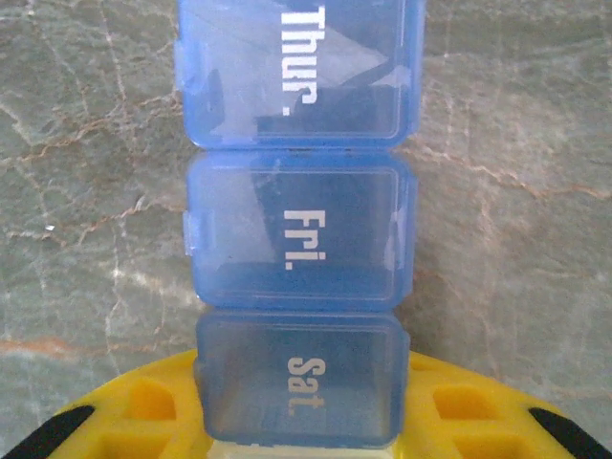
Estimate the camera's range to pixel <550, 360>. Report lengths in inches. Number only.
4

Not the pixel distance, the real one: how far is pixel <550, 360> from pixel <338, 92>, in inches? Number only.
3

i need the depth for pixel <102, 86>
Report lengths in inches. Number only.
3

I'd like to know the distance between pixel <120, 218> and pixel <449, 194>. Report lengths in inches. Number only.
3

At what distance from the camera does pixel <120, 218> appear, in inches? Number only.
4

